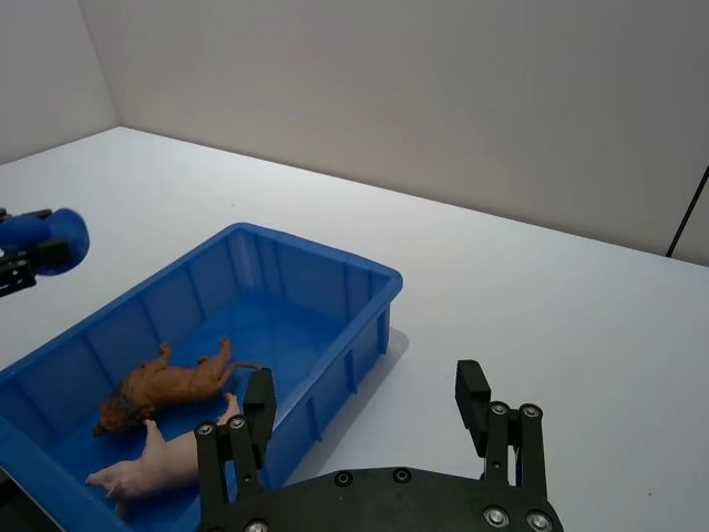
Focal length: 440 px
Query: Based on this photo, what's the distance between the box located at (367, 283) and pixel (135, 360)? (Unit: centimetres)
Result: Close to 19.2 cm.
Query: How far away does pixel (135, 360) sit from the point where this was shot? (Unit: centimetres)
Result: Depth: 34.1 cm.
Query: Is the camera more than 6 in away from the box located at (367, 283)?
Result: yes
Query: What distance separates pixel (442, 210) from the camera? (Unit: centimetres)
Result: Its depth is about 54.6 cm.
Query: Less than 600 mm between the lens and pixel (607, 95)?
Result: yes
